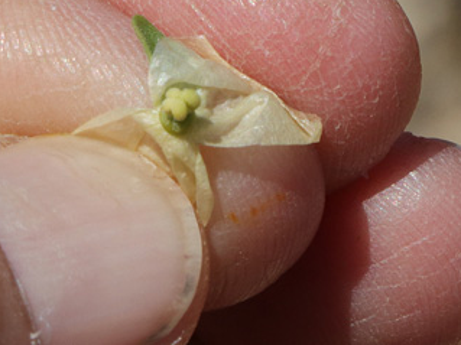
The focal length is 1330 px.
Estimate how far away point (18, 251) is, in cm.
9.2
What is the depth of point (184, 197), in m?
0.098
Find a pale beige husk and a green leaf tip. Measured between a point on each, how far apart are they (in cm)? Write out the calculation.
Pale beige husk: at (213, 120), depth ≈ 9.8 cm
Green leaf tip: at (146, 33), depth ≈ 10.0 cm
Offset in the image plane ≈ 0.8 cm
Depth offset = 10.0 − 9.8 = 0.2 cm
Straight-line distance = √(offset in the image plane² + depth offset²) = √(0.8² + 0.2²) = 0.8 cm
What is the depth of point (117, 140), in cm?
9.9
